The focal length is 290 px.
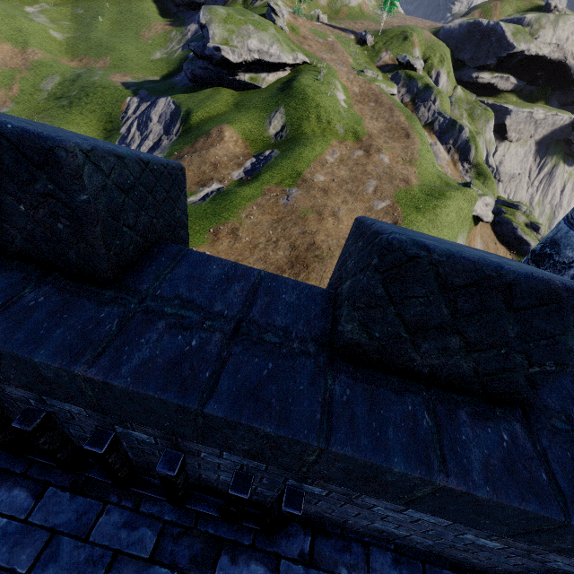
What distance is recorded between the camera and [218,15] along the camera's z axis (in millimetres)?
33656

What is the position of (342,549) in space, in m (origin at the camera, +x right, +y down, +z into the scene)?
(0.50, 2.39, 2.61)

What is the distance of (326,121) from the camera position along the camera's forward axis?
31.6 m

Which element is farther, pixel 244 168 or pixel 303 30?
pixel 303 30

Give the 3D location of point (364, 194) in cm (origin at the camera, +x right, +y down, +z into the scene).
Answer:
(702, -840, 2597)

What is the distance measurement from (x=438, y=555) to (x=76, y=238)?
3.93 meters

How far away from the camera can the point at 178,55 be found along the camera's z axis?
49.5 m

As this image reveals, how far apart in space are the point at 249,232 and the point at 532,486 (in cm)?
2160

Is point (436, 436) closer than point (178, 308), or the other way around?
point (436, 436)

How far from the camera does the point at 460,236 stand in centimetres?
2855

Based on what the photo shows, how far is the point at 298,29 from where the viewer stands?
44.8 meters

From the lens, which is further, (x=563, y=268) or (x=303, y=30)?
(x=303, y=30)

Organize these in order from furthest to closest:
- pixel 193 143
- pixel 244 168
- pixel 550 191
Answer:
pixel 550 191 > pixel 193 143 > pixel 244 168

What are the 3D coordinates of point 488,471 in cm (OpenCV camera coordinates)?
(116, 106, 166)

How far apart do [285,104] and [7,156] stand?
36.7 metres

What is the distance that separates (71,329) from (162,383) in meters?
0.70

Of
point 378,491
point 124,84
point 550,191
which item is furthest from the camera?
point 550,191

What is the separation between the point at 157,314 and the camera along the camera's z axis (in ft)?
6.50

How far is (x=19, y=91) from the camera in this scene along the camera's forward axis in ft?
138

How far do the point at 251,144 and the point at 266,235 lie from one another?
1544 centimetres

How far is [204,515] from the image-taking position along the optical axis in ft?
8.46

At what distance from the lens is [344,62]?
42.1 m

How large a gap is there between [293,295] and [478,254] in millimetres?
1303
